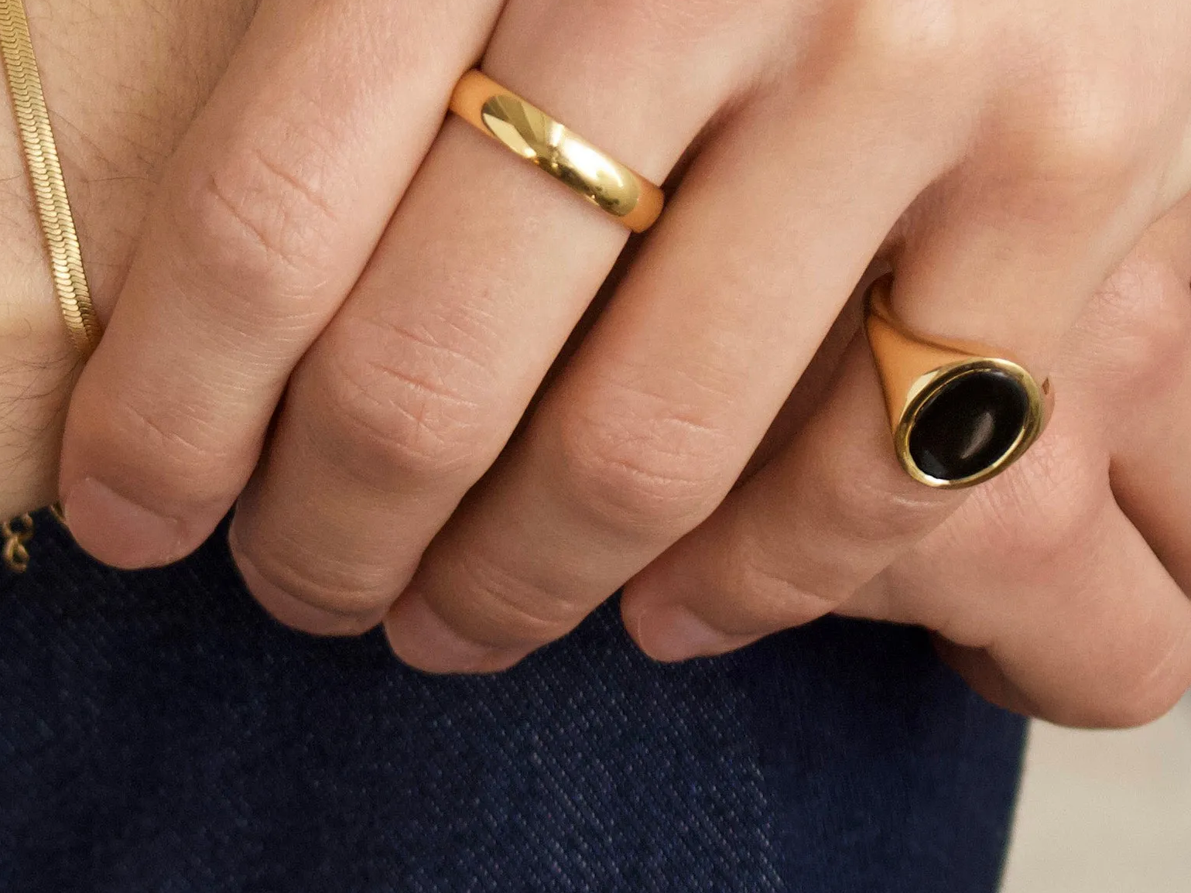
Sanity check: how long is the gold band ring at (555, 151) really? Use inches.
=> 0.8 inches
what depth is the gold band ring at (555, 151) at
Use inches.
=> 11.2 inches
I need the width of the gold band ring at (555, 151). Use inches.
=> 0.2 inches
